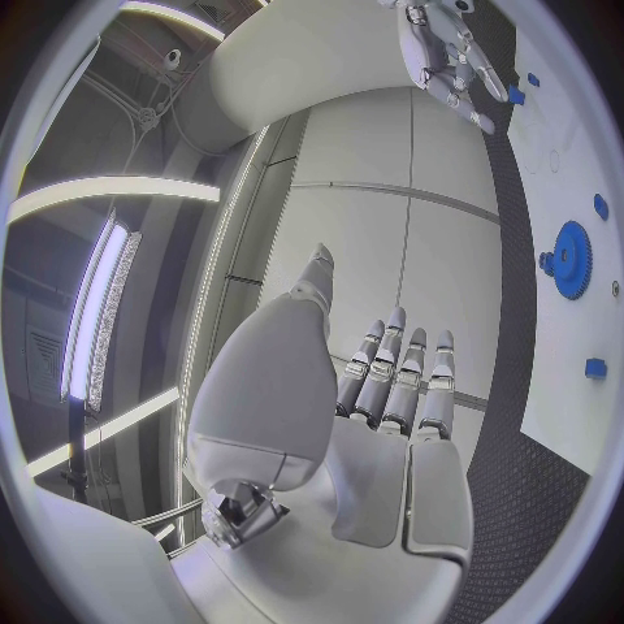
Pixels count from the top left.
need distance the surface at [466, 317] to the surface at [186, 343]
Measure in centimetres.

around 182.9 centimeters

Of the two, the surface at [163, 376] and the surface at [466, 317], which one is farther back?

the surface at [163, 376]

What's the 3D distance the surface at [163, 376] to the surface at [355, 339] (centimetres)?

around 162.6 centimeters

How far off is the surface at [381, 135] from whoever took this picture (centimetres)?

around 93.7 centimeters

